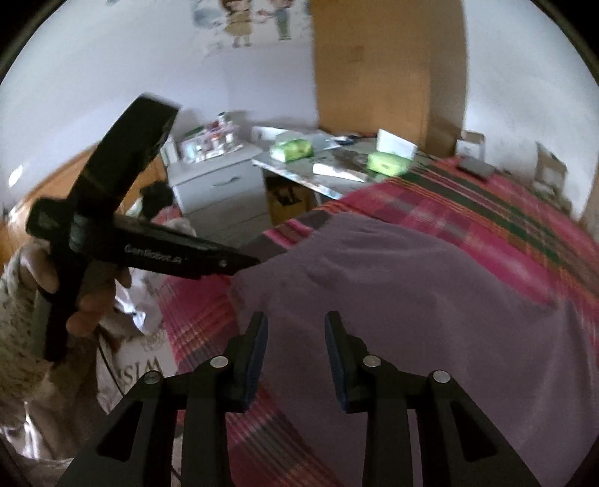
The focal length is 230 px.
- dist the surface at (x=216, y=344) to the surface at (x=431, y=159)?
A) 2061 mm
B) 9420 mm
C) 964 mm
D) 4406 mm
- C
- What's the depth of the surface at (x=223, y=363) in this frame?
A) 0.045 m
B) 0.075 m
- B
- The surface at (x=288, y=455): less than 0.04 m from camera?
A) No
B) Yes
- A
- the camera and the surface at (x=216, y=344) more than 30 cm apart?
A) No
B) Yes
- A
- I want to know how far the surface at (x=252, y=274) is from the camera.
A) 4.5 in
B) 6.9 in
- B
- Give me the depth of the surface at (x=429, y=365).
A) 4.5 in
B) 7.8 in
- A
